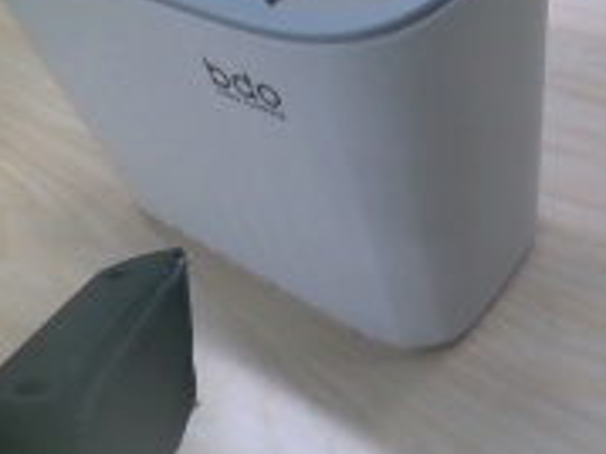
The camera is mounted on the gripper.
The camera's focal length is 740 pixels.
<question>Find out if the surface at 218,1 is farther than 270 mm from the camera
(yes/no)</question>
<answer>No</answer>
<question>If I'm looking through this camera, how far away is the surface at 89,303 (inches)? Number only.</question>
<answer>3.4</answer>
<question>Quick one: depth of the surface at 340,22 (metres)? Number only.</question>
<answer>0.127</answer>
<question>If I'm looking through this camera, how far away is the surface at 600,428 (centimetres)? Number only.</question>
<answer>18.2</answer>
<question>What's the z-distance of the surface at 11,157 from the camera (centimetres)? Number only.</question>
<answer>32.1</answer>
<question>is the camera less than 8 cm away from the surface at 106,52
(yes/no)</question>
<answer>No</answer>
